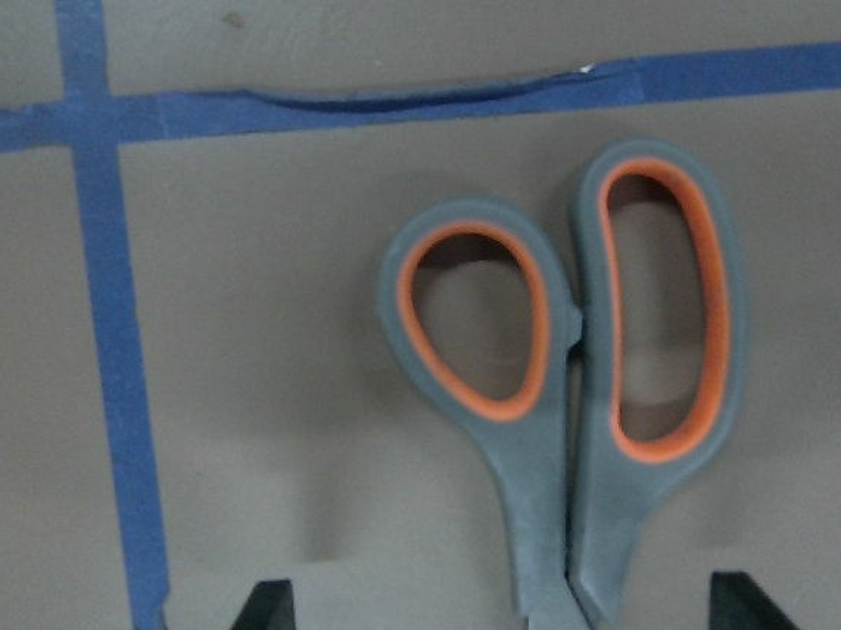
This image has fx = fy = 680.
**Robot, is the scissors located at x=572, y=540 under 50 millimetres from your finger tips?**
Yes

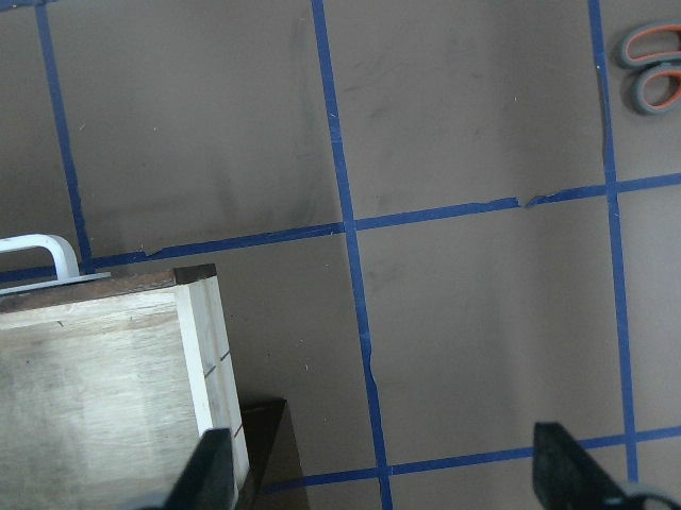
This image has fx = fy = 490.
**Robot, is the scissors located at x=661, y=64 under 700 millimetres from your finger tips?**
Yes

